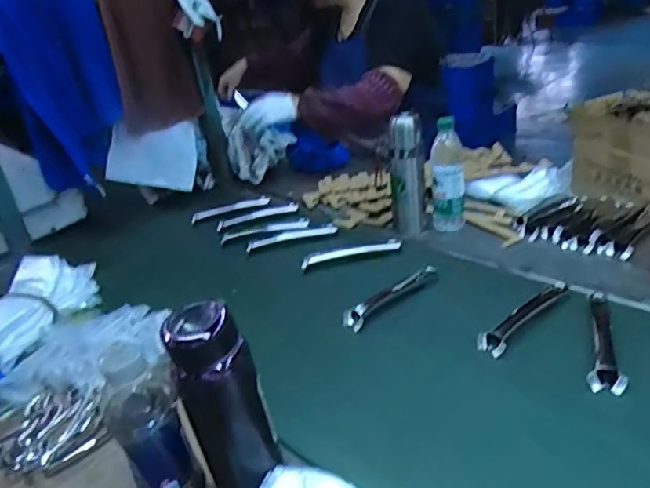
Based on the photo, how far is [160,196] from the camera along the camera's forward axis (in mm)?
1460

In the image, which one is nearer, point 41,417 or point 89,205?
point 41,417

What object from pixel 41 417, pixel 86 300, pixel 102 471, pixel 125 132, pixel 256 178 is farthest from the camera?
pixel 256 178

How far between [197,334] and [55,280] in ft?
1.991

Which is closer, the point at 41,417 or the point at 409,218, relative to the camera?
the point at 41,417

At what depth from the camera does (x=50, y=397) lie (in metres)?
0.781

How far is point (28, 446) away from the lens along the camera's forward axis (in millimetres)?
698

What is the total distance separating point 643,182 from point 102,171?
1.242 metres

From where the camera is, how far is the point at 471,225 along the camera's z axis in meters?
1.110

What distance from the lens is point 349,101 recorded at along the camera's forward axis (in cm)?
138.7

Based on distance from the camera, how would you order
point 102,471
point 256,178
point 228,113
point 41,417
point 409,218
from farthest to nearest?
point 228,113 → point 256,178 → point 409,218 → point 41,417 → point 102,471

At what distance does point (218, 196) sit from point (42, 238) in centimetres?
46.1

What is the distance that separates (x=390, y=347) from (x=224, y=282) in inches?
14.36

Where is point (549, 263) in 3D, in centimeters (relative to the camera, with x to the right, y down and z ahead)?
(39.5, 3.4, 95.2)

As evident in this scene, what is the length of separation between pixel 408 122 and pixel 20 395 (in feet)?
2.603

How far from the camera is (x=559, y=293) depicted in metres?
0.835

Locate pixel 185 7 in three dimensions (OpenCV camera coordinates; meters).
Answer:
(-0.319, -0.540, 1.234)

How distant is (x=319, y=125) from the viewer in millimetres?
1459

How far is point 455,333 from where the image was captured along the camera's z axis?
0.863 metres

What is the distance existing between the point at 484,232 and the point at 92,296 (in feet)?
2.517

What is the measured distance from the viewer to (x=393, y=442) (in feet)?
2.780

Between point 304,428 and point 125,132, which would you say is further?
point 125,132

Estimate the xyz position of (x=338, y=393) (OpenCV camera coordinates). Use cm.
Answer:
(2.0, 22.9, 82.8)
